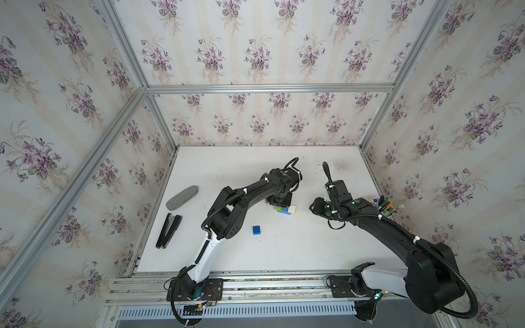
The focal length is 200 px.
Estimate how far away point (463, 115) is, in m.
0.676
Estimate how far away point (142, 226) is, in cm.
94.0
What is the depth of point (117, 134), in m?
0.739
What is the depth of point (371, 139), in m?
1.197
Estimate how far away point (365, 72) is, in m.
0.935
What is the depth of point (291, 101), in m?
1.056
